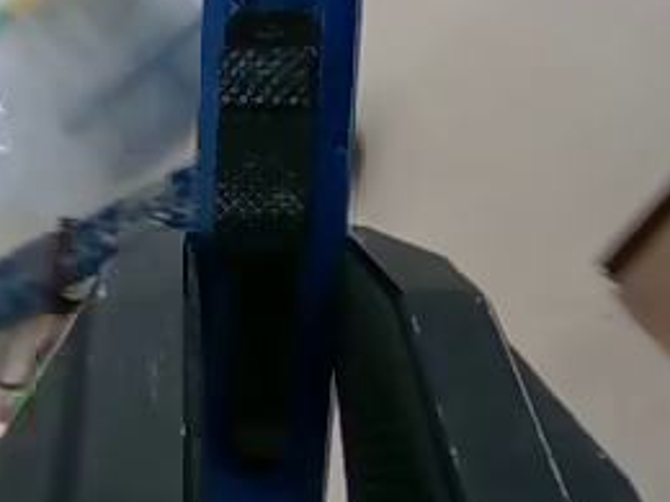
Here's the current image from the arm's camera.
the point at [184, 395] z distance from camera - 67 millimetres
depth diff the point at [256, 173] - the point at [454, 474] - 22 millimetres
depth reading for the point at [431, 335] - 76 millimetres
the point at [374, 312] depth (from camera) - 84 millimetres
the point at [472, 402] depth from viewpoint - 70 millimetres
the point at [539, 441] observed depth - 69 millimetres
